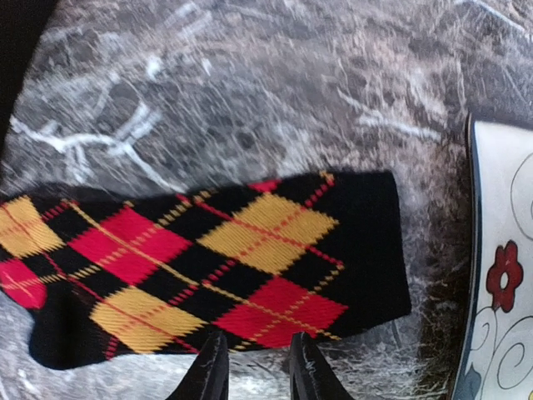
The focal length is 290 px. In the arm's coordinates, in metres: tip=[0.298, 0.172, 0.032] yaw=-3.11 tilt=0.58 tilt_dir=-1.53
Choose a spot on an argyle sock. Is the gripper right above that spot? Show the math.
Argyle sock: pixel (265, 262)
Spot straight below the gripper: (260, 327)
Offset right in the image ≈ 0.003 m
Offset up in the image ≈ 0.029 m
Image right, in the arm's axes = (cos(yaw), sin(yaw)) = (cos(-3.11), sin(-3.11)) = (-1.000, -0.032)
Image up, in the arm's axes = (-sin(yaw), cos(yaw)) = (0.032, -1.000)
Move = offset right × image right + offset up × image up = 0.003 × (-1.000, -0.032) + 0.029 × (0.032, -1.000) = (-0.002, -0.029) m
Goal = tip + move = (0.298, 0.172) + (-0.002, -0.029) = (0.296, 0.143) m
Distance to move = √((-0.002)² + (-0.029)²) = 0.029 m
Lined up (within 0.02 m)? 0.029 ≥ 0.02, so no
